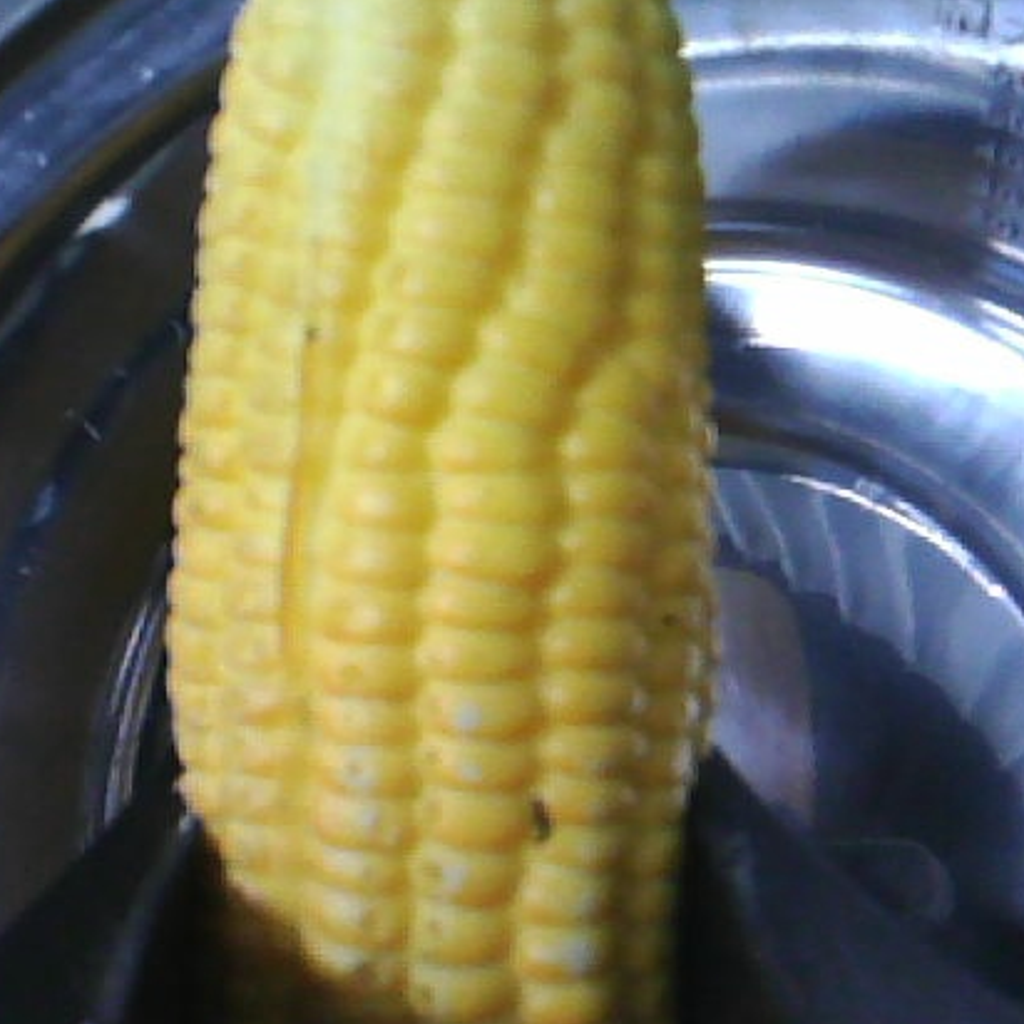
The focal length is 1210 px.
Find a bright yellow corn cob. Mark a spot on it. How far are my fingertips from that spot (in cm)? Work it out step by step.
Where the fingertips would meet: at (419, 811), depth ~ 11.7 cm
Bright yellow corn cob: at (443, 600), depth ~ 8.2 cm
Ahead = object depth - fingertip depth = 8.2 - 11.7 = -3.5 cm
Right of the fingertips ~ 0.1 cm
Down from the fingertips ~ -2.4 cm
Total distance = sqrt(ahead**2 + right**2 + down**2) = sqrt((-3.5)**2 + 0.1**2 + (-2.4)**2) = 4.2 cm
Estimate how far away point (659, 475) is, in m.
0.088
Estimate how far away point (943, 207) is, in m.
0.169
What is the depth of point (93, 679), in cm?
19.3
